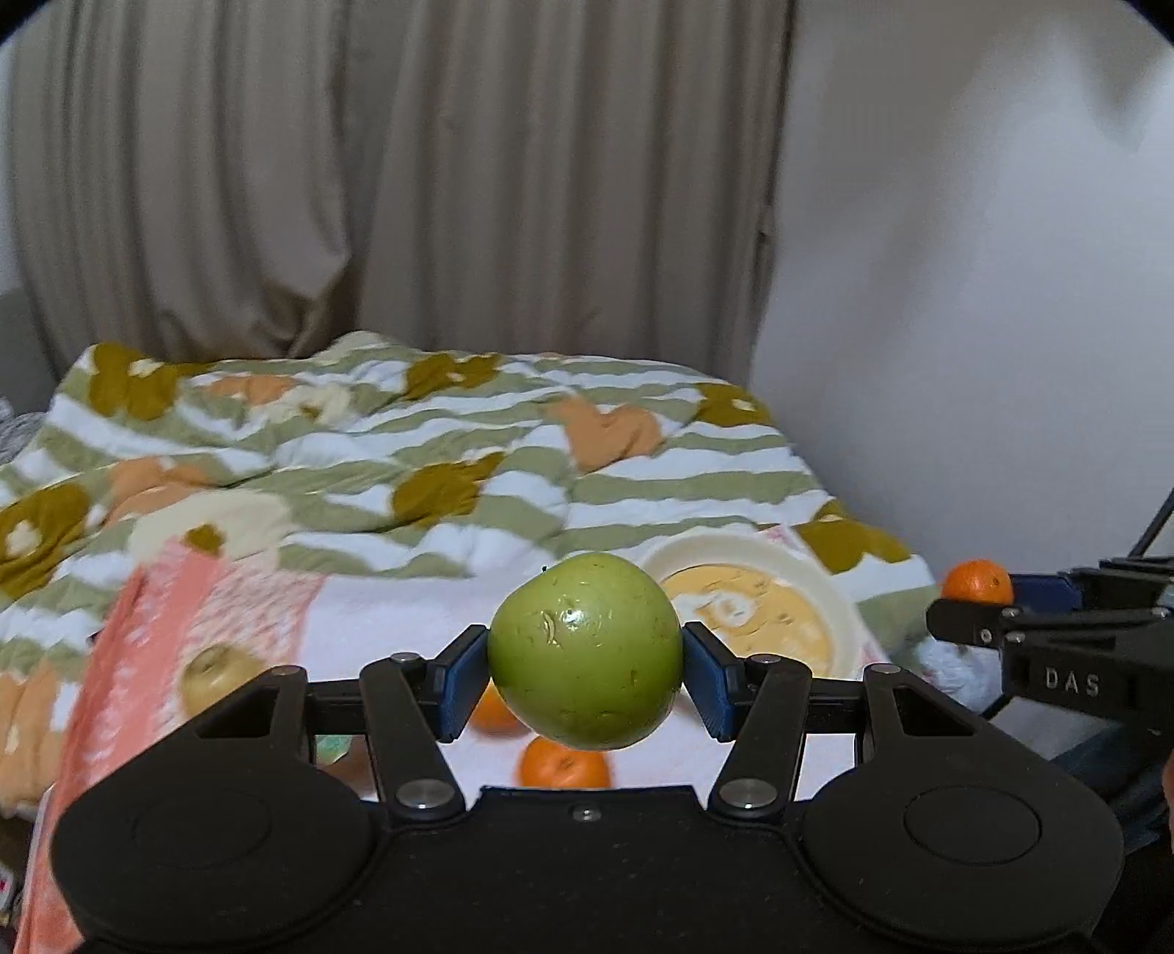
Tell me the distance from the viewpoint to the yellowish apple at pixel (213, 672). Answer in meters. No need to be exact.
0.28

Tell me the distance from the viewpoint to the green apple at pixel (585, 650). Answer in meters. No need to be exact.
0.12

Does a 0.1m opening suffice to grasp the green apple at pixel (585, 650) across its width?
Yes

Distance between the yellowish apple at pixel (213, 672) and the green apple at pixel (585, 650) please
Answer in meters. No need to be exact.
0.30

